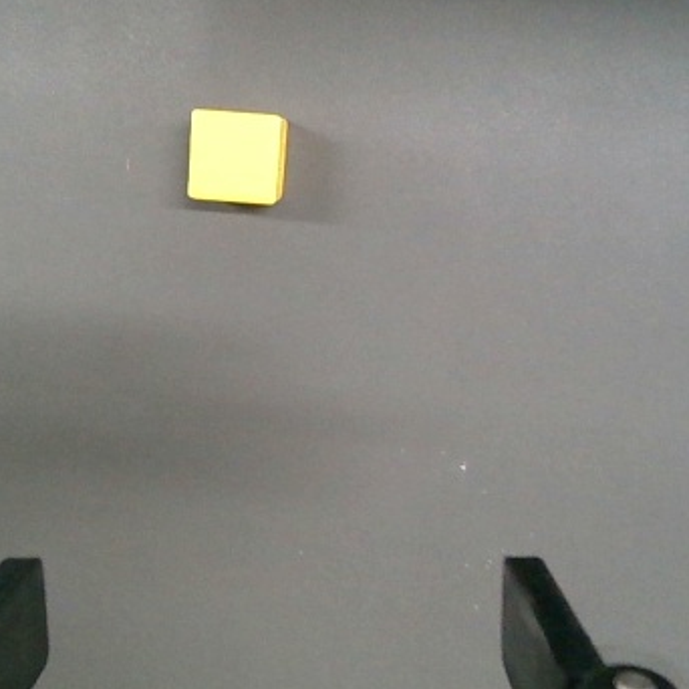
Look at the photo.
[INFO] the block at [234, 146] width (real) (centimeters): 5.3
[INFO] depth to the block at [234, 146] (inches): 17.2
